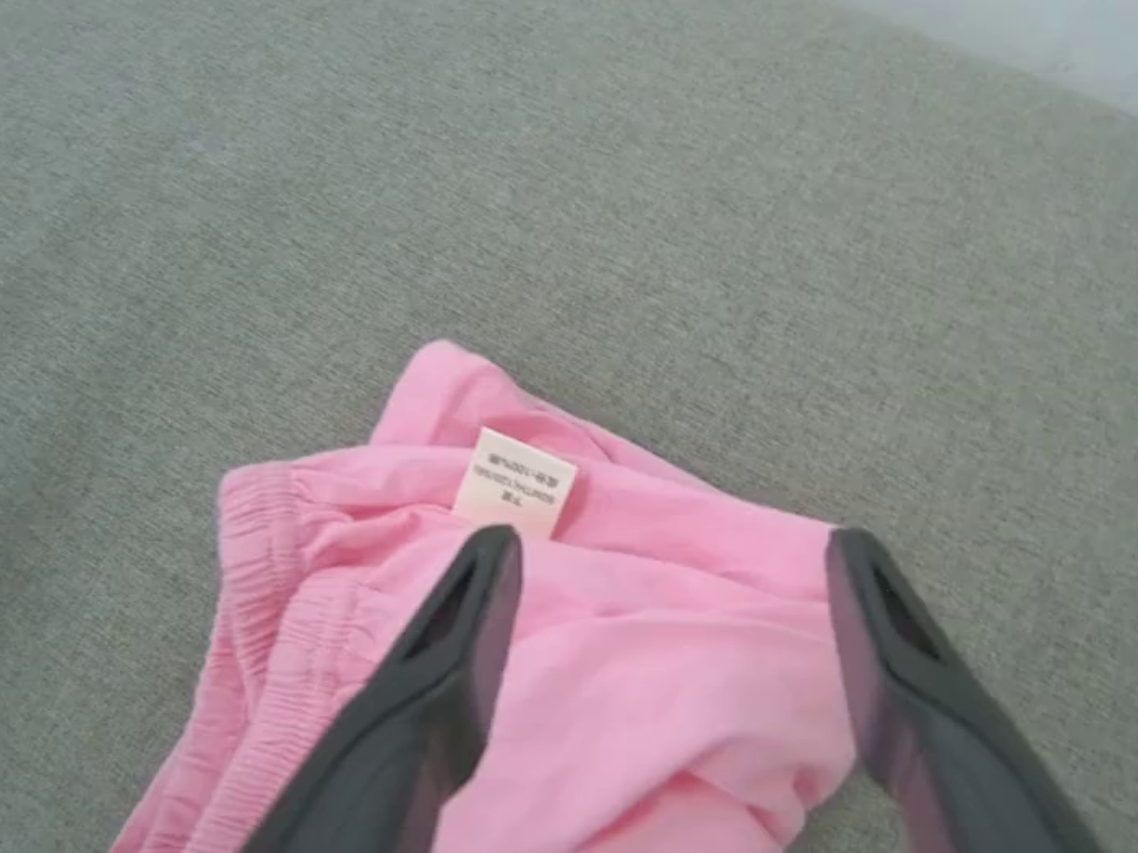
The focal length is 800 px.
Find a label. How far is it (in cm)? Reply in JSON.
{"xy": [515, 483], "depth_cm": 20.4}
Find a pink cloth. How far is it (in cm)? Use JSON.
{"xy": [629, 710], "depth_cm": 17.2}
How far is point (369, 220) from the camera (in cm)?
27.9
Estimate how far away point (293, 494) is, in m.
0.207
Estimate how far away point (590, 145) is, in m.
0.299
